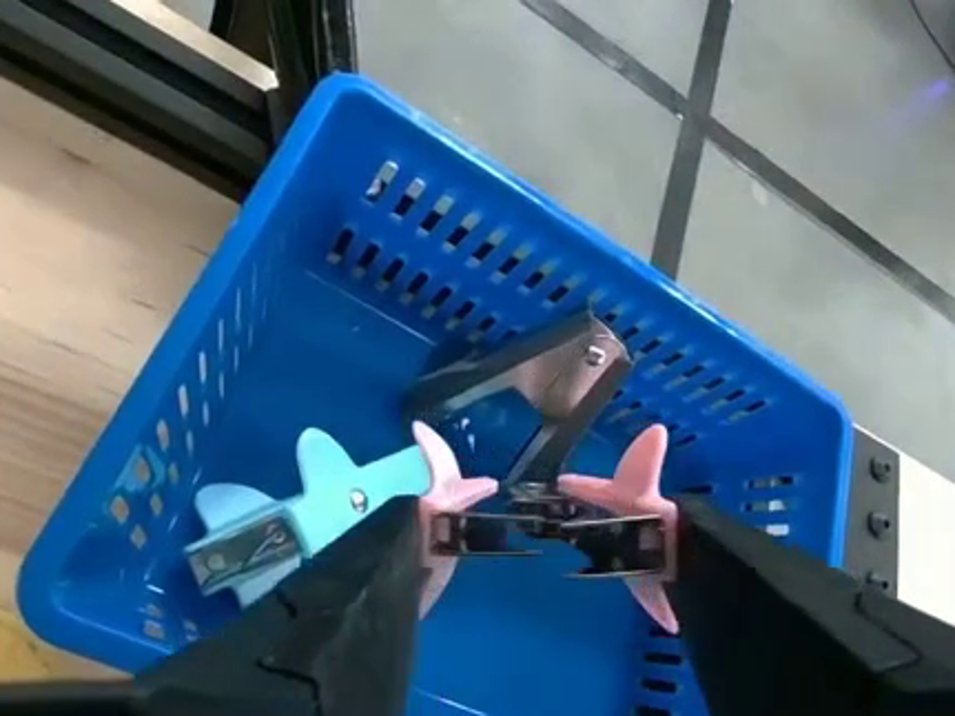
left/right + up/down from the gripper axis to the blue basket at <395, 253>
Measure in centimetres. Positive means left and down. 3.3, -2.8
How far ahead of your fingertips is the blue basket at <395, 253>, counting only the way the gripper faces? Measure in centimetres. 8.2
